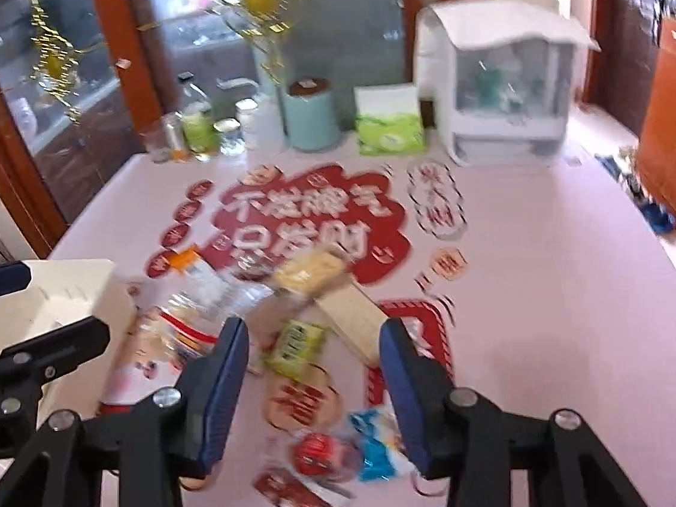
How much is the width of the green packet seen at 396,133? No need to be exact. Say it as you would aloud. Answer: Seventy-four millimetres.
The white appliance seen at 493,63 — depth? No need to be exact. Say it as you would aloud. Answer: Five hundred fourteen millimetres.
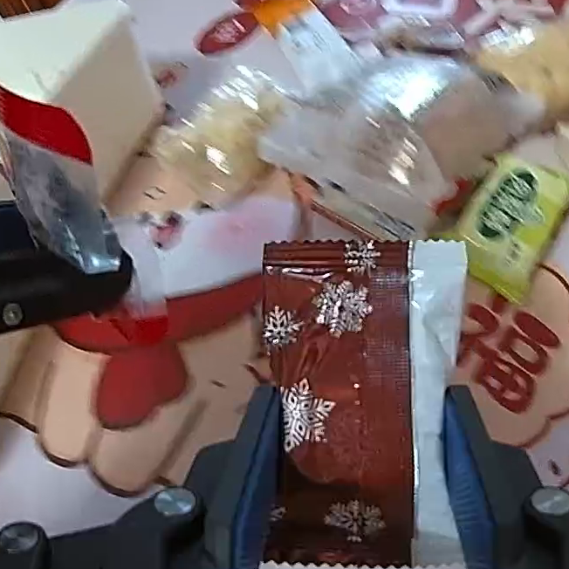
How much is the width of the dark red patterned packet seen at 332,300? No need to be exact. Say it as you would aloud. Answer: Twenty-nine millimetres.
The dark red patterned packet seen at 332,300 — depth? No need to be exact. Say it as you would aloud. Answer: One hundred twenty-five millimetres.
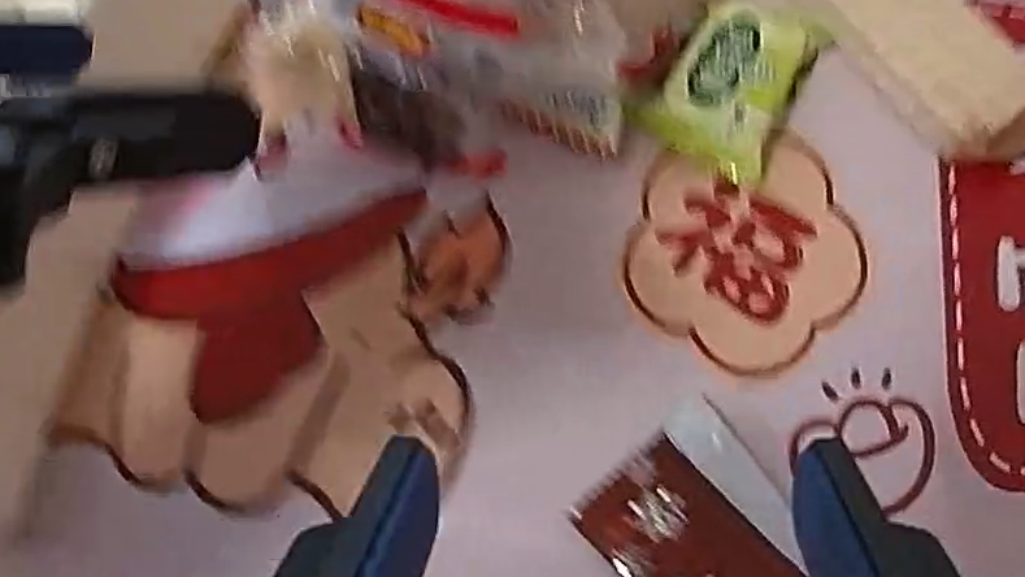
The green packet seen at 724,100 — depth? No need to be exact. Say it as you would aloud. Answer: Two hundred seventy-one millimetres.
